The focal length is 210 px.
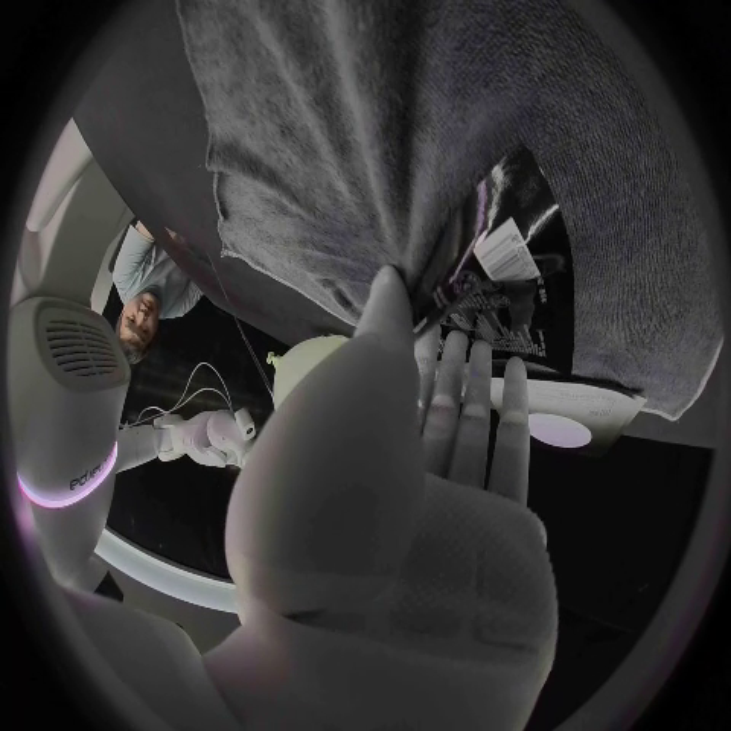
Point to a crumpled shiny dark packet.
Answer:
[495, 259]

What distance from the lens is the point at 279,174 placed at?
0.080 m

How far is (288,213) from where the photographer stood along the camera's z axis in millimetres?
105

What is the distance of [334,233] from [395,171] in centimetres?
5.5

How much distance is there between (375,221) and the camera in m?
0.093

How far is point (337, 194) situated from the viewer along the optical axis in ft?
0.276

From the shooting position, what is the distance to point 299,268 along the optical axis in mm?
164

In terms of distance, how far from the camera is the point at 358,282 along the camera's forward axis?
0.150 meters

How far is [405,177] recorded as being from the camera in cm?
6.7

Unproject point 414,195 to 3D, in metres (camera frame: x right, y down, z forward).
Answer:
(0.019, -0.056, 0.072)

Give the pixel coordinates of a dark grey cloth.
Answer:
(352, 137)

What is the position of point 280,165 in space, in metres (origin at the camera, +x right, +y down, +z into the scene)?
(-0.040, -0.075, 0.074)

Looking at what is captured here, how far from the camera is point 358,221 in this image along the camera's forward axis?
0.096 meters
